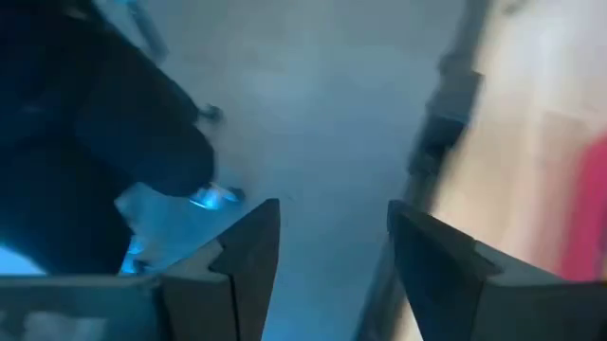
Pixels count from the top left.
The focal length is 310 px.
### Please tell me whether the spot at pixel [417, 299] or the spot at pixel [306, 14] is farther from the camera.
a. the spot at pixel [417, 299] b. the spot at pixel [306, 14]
b. the spot at pixel [306, 14]

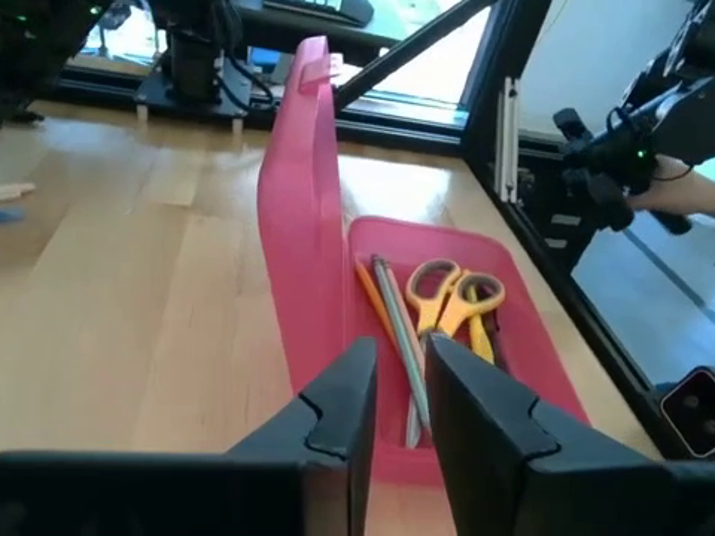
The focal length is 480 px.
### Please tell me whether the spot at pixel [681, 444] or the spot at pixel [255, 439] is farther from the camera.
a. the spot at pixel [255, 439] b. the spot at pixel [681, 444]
b. the spot at pixel [681, 444]

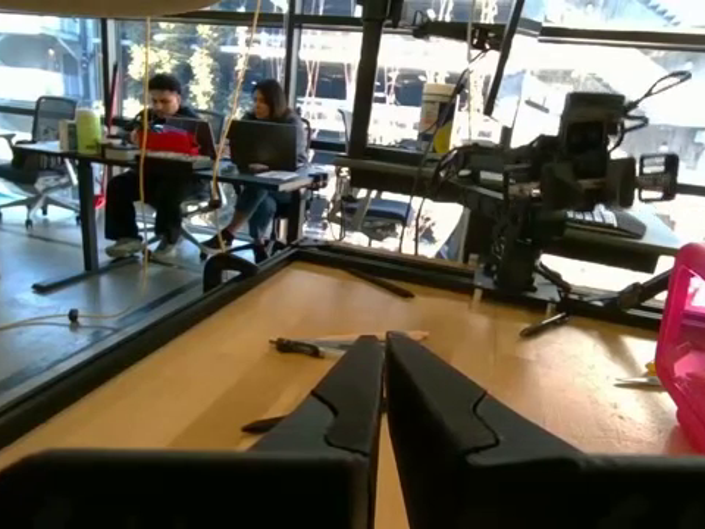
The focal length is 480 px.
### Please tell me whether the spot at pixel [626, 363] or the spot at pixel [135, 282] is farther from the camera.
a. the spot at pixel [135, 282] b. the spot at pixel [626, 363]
a. the spot at pixel [135, 282]

